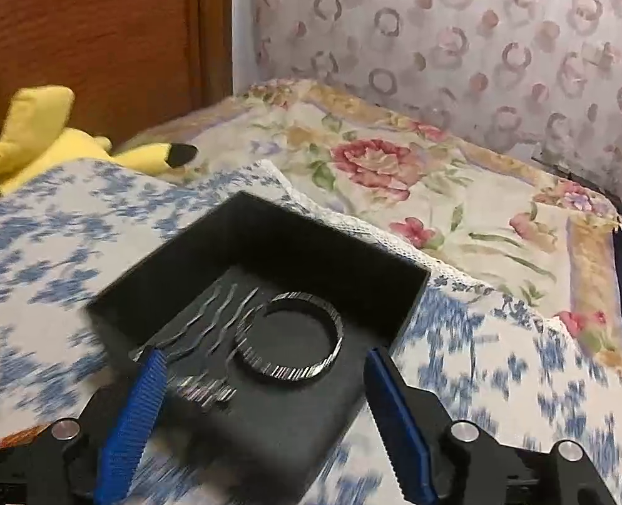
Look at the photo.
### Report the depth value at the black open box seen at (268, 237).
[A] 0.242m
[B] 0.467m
[A] 0.242m

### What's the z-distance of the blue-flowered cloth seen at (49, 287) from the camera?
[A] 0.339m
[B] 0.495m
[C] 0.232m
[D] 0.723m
[C] 0.232m

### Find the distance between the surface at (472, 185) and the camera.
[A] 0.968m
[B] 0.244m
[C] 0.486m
[A] 0.968m

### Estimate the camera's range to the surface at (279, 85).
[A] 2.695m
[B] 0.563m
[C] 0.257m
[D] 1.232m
[D] 1.232m

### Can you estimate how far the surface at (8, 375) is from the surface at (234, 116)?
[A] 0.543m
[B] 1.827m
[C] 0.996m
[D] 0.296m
[C] 0.996m

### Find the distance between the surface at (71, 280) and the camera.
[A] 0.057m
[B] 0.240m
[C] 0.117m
[B] 0.240m

